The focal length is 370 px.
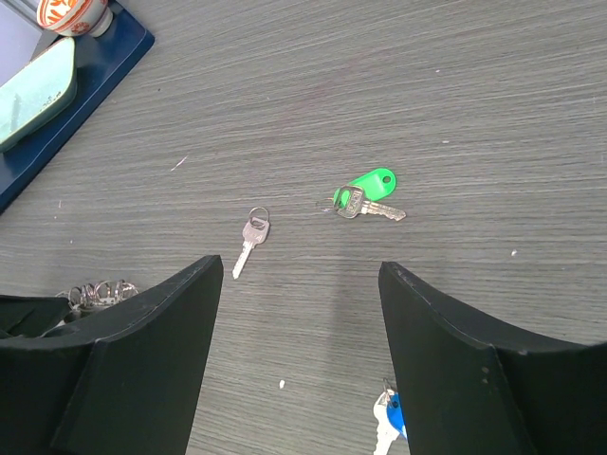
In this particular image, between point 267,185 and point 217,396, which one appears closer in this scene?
point 217,396

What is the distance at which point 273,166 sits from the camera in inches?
12.68

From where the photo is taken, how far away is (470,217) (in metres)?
0.238

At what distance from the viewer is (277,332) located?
26.8cm

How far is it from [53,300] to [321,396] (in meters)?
0.265

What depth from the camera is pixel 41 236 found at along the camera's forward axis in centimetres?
43.7

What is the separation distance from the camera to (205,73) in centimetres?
40.9

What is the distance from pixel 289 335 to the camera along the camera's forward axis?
26.3cm

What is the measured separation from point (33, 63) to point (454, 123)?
61.6cm

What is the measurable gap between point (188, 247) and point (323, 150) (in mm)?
147

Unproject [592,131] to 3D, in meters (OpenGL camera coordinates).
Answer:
(0.176, 0.059, -0.225)

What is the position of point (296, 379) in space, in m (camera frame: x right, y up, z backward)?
(-0.006, -0.103, -0.250)

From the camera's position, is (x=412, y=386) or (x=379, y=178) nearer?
(x=412, y=386)

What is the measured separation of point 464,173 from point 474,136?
0.094 ft

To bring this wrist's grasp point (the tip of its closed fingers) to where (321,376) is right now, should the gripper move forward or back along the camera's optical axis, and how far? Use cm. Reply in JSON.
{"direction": "forward", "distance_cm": 9.5}

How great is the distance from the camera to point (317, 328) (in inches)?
10.09

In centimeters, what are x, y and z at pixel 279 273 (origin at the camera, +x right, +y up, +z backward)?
(-2.0, -3.5, -28.4)

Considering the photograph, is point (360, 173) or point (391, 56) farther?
point (391, 56)

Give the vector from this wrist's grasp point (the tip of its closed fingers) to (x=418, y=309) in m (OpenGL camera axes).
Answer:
(0.034, -0.004, 0.049)

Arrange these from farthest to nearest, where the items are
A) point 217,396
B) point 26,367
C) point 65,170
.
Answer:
point 65,170, point 217,396, point 26,367

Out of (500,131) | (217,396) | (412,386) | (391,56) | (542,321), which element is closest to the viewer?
(412,386)

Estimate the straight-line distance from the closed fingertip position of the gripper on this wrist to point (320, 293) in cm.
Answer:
11.9

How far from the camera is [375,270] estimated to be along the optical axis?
0.253 m

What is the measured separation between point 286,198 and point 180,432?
0.216 meters

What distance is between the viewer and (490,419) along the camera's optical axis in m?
0.065

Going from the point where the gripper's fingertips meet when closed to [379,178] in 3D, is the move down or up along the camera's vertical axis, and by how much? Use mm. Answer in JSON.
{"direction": "up", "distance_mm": 53}

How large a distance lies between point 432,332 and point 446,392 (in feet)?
0.046
